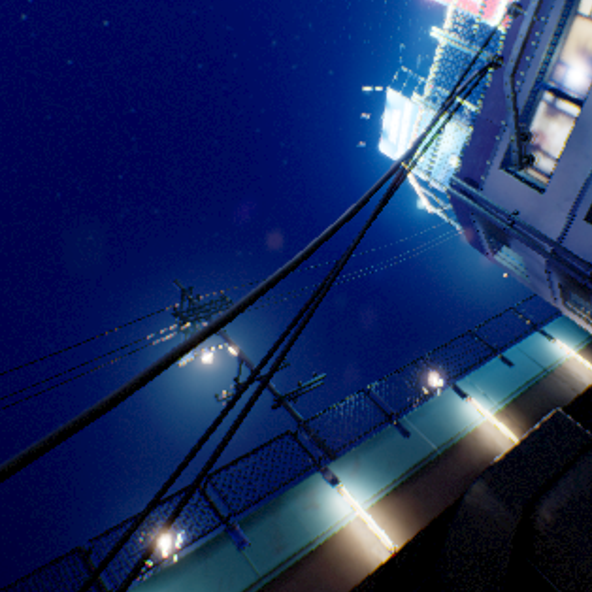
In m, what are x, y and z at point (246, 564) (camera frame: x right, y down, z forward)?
(-0.85, 5.35, 13.10)

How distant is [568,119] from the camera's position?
1553cm

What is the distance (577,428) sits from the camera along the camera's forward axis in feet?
53.0

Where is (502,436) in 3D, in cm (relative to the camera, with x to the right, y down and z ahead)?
(590, 388, 1667)

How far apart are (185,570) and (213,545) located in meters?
0.70

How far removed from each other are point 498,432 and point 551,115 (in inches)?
359

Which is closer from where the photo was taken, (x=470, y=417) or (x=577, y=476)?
(x=577, y=476)

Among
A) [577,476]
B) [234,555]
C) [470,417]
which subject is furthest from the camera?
[470,417]

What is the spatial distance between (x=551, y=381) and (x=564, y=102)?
879 centimetres

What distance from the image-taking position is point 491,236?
18729 millimetres

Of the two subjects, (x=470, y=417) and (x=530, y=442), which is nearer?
(x=530, y=442)

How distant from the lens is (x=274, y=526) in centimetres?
1379

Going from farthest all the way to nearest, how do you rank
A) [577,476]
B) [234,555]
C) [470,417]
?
[470,417] → [577,476] → [234,555]

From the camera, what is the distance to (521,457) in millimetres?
15124

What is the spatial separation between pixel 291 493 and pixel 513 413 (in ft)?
23.5

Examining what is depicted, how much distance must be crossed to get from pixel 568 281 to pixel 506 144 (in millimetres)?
4404

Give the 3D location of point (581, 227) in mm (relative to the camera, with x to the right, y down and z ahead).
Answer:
(7957, -1913, 15570)

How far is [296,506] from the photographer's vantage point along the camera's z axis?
14230 millimetres

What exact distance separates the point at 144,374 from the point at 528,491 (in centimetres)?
1461

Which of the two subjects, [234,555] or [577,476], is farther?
[577,476]

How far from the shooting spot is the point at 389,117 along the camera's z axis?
861 inches

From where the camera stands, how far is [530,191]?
54.1 ft

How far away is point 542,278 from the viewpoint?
18.2 metres
